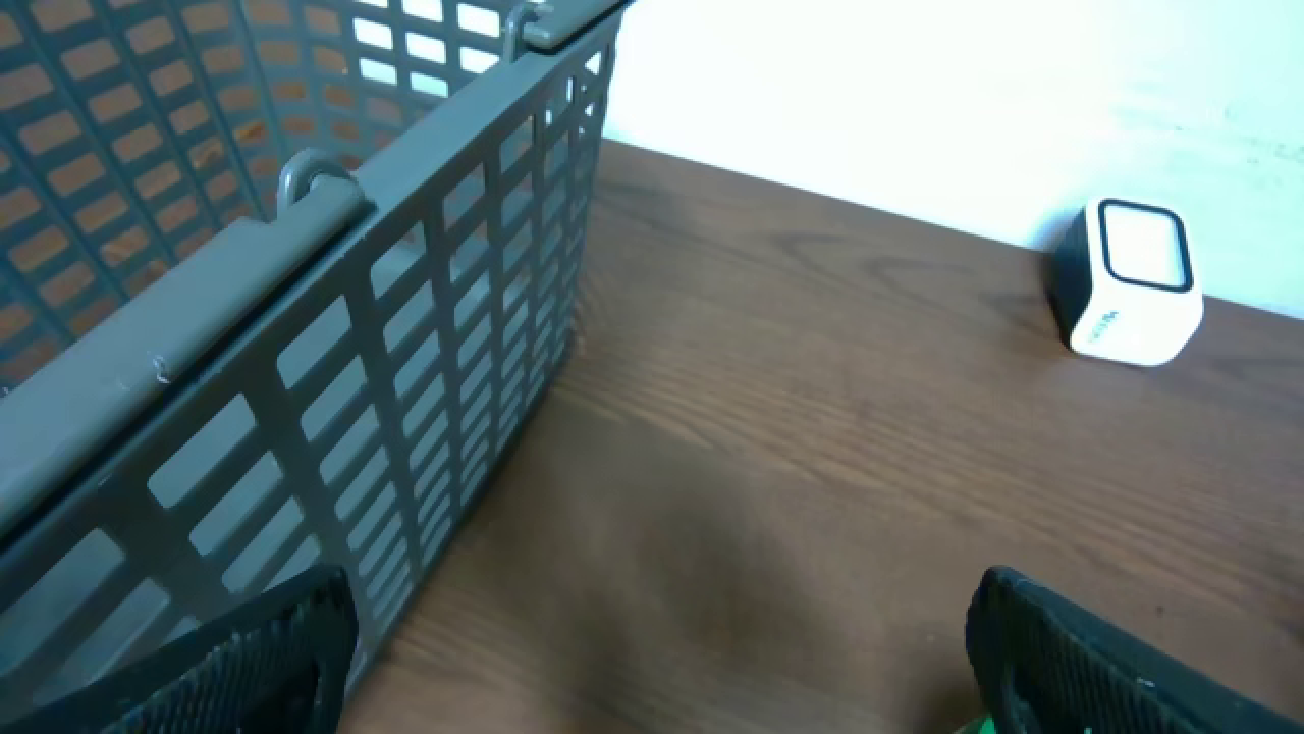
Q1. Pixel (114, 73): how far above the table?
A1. Its height is 0.169 metres.

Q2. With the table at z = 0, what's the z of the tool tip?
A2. I'd estimate 0.266 metres.

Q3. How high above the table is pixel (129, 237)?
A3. It's 0.092 metres up.

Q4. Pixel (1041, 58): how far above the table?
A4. It's 0.162 metres up.

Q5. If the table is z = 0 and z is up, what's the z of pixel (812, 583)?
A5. Its height is 0.000 metres.

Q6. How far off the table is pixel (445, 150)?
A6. It's 0.266 metres up.

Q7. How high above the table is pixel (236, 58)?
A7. It's 0.155 metres up.

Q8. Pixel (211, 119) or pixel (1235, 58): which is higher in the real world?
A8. Pixel (1235, 58) is higher.

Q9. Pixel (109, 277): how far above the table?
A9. It's 0.082 metres up.

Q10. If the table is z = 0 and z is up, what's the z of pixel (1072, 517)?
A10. It's 0.000 metres up.

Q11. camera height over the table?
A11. It's 0.360 metres up.

